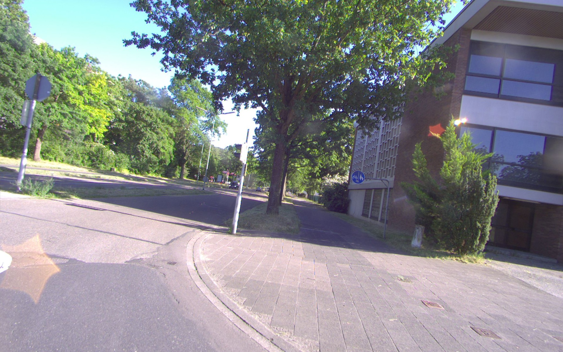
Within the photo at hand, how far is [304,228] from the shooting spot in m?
13.4

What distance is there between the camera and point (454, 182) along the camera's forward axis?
967cm

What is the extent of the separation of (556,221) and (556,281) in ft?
19.3

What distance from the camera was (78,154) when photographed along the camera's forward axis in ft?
136

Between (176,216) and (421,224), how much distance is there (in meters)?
10.1

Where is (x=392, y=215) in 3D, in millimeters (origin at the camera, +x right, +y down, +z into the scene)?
(6843, 1883, 18092)

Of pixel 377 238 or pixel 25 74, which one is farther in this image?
pixel 25 74

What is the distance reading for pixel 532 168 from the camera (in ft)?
41.2

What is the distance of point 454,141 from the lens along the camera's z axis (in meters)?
9.43

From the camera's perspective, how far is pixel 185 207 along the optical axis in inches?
592

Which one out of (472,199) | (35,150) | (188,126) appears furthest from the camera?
(188,126)

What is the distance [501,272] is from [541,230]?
722cm

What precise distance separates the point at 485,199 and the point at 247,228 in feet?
26.8

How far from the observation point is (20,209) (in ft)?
25.7

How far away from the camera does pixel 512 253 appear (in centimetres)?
1244

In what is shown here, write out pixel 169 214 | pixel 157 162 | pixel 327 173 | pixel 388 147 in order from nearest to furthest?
pixel 169 214 < pixel 388 147 < pixel 327 173 < pixel 157 162

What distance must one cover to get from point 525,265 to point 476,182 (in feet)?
12.9

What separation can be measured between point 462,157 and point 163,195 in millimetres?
17310

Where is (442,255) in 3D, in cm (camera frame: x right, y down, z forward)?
(547, 235, 990)

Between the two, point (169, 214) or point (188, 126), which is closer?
point (169, 214)

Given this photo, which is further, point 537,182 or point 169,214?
point 537,182

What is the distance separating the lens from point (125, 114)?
52.9m

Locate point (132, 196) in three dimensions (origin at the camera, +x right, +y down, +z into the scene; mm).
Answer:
(-8009, 636, 15406)
